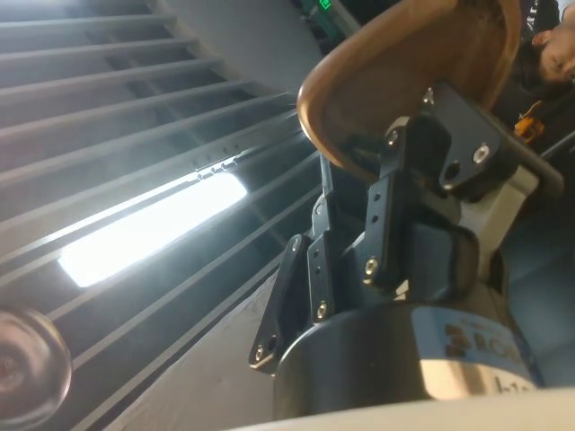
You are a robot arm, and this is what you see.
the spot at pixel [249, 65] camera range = 131.3 inches
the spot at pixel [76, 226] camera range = 74.0 inches
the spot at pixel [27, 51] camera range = 97.4 inches
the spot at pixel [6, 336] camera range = 59.8 inches
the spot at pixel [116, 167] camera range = 92.1 inches
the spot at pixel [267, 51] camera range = 140.7 inches
